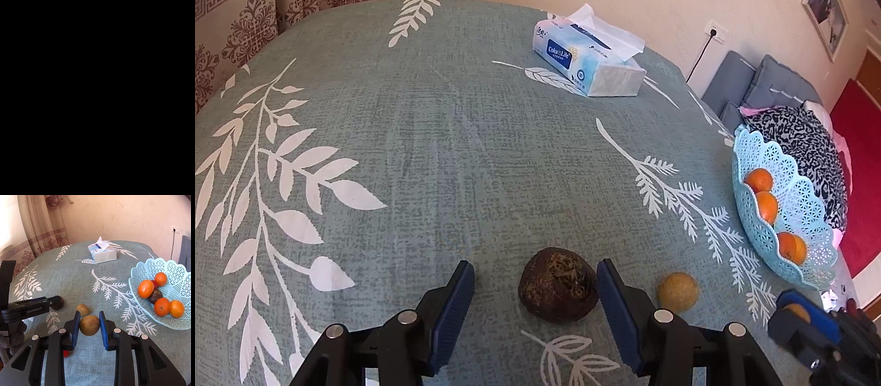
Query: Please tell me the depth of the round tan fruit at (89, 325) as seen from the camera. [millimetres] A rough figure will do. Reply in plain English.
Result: The camera is 100 mm from the round tan fruit at (89, 325).
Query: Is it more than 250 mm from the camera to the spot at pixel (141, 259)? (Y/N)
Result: Y
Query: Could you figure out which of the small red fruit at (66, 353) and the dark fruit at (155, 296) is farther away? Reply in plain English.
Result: The dark fruit sits farther back.
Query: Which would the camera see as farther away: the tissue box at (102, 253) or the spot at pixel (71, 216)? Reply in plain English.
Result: Looks like the spot at pixel (71, 216).
